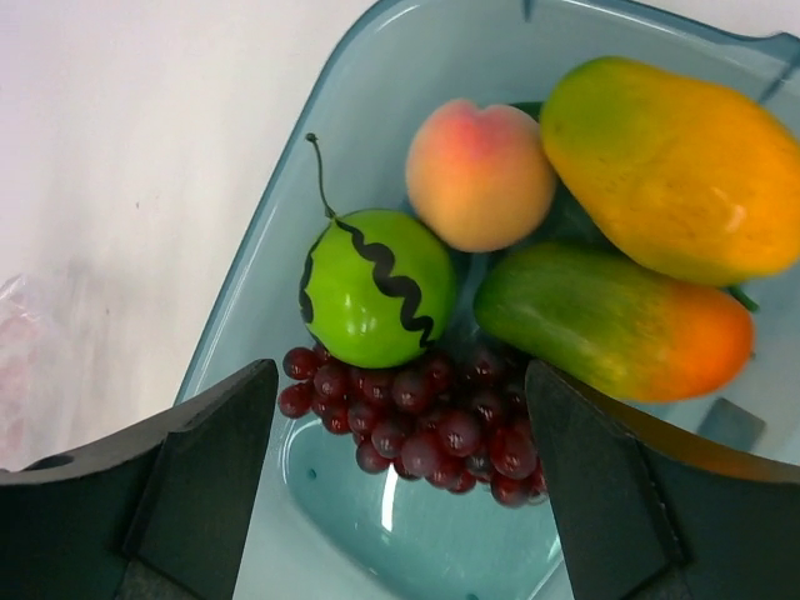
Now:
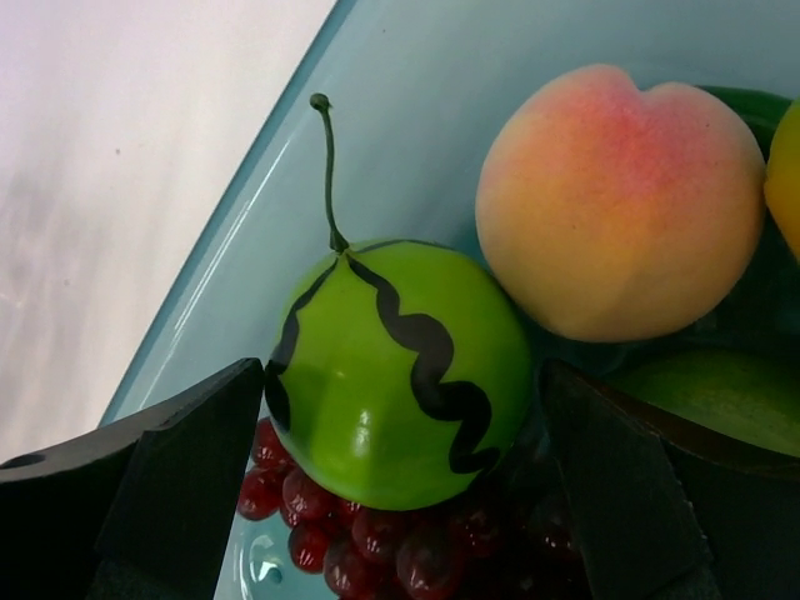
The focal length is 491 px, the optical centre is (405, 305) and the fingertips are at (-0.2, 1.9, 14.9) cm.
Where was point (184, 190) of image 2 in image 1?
[201, 224]
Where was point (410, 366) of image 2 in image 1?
[371, 270]
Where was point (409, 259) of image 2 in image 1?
[370, 212]
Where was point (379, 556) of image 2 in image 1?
[381, 400]
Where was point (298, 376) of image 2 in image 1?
[315, 289]
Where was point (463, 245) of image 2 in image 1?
[402, 208]
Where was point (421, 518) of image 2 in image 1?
[403, 369]
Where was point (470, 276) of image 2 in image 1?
[406, 222]
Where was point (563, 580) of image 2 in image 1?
[495, 395]
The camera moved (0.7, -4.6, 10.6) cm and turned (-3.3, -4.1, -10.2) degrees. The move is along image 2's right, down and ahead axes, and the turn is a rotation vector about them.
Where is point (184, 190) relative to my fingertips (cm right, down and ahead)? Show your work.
Match in image 1: (201, 224)
Lens distortion: small
Corrected for the turn = (201, 224) rotated by (3.3, 4.1, 10.2) degrees = (258, 166)
Disparity in x = 258 − 184 = 74 px
Pixels from centre = 258 − 405 = -147 px
Depth = (focal length × move right − pixels from centre × move ahead) ÷ disparity = (491 × 0.7 − (-147) × 10.6) ÷ 74 = (343.7 − (-1558.2)) ÷ 74 = 1901.9 ÷ 74 = 25.7 cm
Right of the camera ≈ -11.7 cm
Down from the camera ≈ -6.1 cm
Offset = (right, down, depth) − fingertips = (-11.7, -6.1, 25.7) − (-0.2, 1.9, 14.9) = (-11.5, -8.0, 10.8) cm
Would closing now pinch that exact spot? no
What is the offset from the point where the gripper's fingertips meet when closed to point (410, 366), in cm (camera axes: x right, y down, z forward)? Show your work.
Match in image 1: (371, 270)
Lens distortion: small
Corrected for the turn = (371, 270) rotated by (3.3, 4.1, 10.2) degrees = (415, 239)
Disparity in y = 239 − 366 = -127 px
Pixels from centre = 239 − 305 = -66 px
Depth = (focal length × move down − pixels from centre × move ahead) ÷ disparity = (491 × (-4.6) − (-66) × 10.6) ÷ (-127) = (-2258.6 − (-699.6)) ÷ (-127) = -1559 ÷ (-127) = 12.3 cm
Right of the camera = (x − centre x) × depth ÷ focal length = (410 − 405) × 12.3 ÷ 491 = 0.1 cm
Down from the camera = (y − centre y) × depth ÷ focal length = (366 − 305) × 12.3 ÷ 491 = 1.5 cm
Offset = (right, down, depth) − fingertips = (0.1, 1.5, 12.3) − (-0.2, 1.9, 14.9) = (0.3, -0.4, -2.6) cm
Would closing now pinch that exact spot? no
